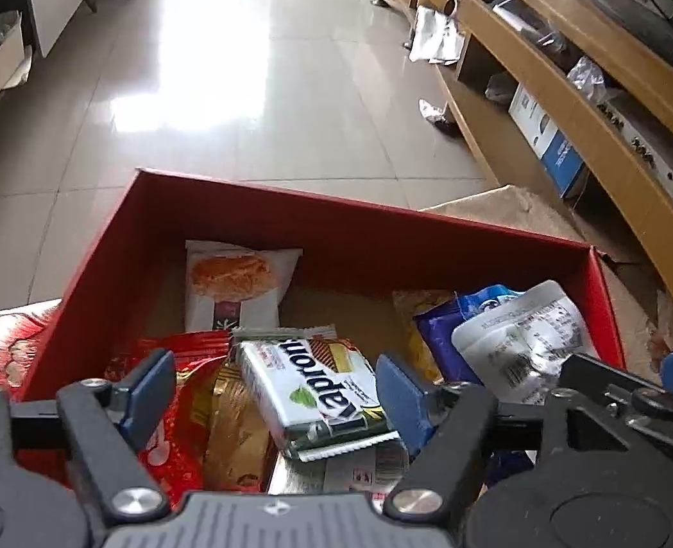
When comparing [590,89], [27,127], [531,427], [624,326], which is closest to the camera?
[531,427]

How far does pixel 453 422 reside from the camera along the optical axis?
0.088 metres

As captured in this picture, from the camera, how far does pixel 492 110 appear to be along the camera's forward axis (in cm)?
79.3

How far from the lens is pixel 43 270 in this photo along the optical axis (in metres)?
0.583

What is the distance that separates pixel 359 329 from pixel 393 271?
0.040 m

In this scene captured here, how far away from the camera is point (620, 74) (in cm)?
39.8

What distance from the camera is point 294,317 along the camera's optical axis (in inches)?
11.17

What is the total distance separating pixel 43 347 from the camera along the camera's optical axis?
0.568 feet

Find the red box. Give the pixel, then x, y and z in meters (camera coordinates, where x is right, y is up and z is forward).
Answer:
(400, 226), at (0.036, 0.026, 0.263)

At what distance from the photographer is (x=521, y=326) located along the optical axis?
0.196 meters

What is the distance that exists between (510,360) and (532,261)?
10.5cm

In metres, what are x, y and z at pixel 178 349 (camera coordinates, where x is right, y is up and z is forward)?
(-0.074, -0.036, 0.215)

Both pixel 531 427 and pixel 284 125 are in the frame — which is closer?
pixel 531 427

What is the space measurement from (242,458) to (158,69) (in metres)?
1.018

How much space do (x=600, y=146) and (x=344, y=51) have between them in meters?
0.852

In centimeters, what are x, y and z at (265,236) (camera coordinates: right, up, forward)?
(-4.1, 2.2, 27.7)

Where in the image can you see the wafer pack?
[310,396]

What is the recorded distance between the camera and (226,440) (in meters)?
0.207

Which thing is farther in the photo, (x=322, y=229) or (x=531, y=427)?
(x=322, y=229)
